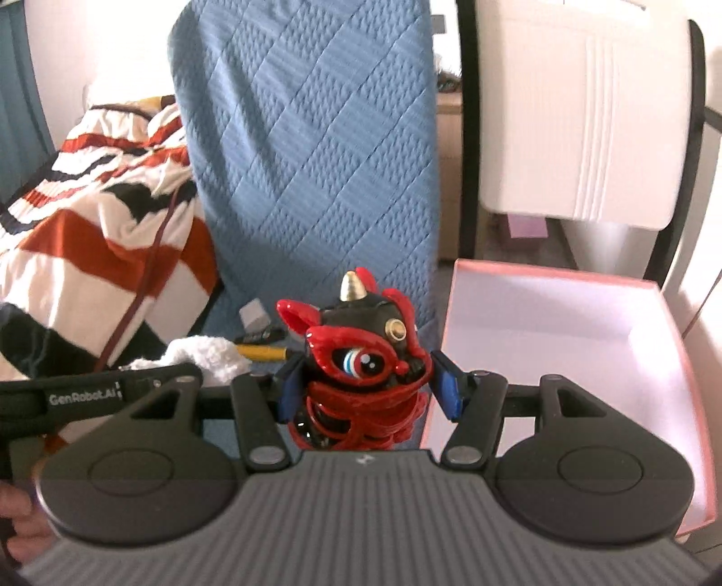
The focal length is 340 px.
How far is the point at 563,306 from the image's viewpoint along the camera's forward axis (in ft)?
1.22

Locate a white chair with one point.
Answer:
[582,113]

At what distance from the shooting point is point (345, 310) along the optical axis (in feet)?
0.39

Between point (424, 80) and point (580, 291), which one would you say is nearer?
point (424, 80)

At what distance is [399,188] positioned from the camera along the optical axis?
13.78 inches

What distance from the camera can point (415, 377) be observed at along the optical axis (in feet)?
0.38

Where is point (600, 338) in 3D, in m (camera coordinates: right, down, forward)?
(0.329, 0.078, 0.382)

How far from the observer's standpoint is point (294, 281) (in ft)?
1.51

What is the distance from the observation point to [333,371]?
11.1 cm

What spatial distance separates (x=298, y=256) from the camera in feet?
1.44

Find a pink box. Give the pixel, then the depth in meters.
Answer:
[555,343], 0.408 meters

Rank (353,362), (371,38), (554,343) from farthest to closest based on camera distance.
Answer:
(554,343) → (371,38) → (353,362)

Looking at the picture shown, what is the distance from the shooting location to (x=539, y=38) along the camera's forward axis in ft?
0.73

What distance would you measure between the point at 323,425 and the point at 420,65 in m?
0.31

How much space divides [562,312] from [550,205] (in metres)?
0.14

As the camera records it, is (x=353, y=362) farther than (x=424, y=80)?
No

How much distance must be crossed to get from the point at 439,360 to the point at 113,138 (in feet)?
4.42

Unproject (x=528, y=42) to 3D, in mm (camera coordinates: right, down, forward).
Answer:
(154, -231, 230)

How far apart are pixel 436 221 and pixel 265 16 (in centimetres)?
30.8
